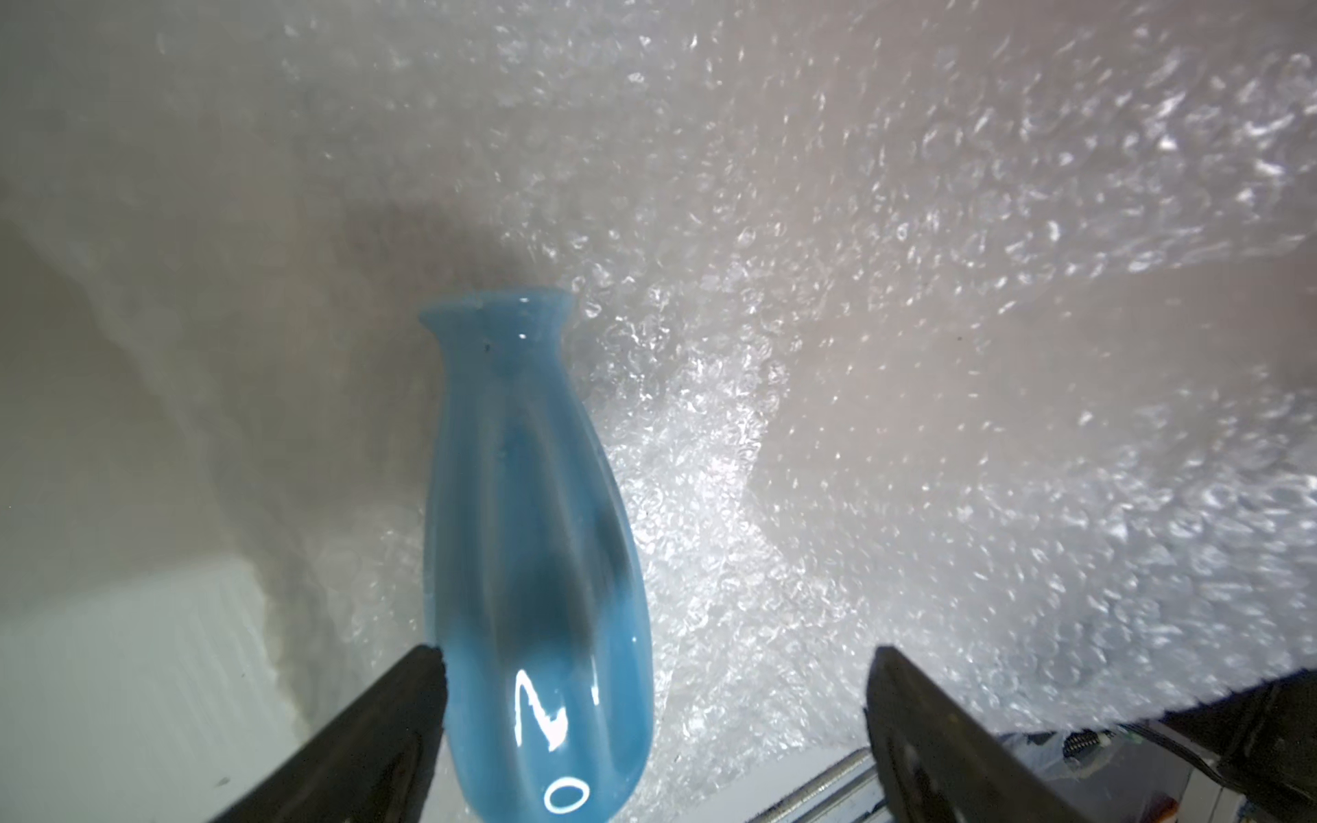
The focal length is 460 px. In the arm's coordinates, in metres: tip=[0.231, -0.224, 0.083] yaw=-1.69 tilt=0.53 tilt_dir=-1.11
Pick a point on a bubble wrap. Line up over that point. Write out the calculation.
Bubble wrap: pixel (244, 144)
Where the gripper would land: (635, 636)
Offset right in the image: about -0.071 m
Offset up in the image: about 0.103 m
Image right, in the arm's axes = (cos(yaw), sin(yaw)) = (cos(-1.69), sin(-1.69)) = (-0.119, -0.993)
Image up, in the arm's axes = (-sin(yaw), cos(yaw)) = (0.993, -0.119)
Move = offset right * image right + offset up * image up = -0.071 * (-0.119, -0.993) + 0.103 * (0.993, -0.119) = (0.111, 0.058) m
New position = tip + move = (0.231, -0.224) + (0.111, 0.058) = (0.342, -0.166) m
Distance to move = sqrt(0.111^2 + 0.058^2) = 0.125 m
Lined up to begin with (within 0.02 m)? 0.125 >= 0.02, so no
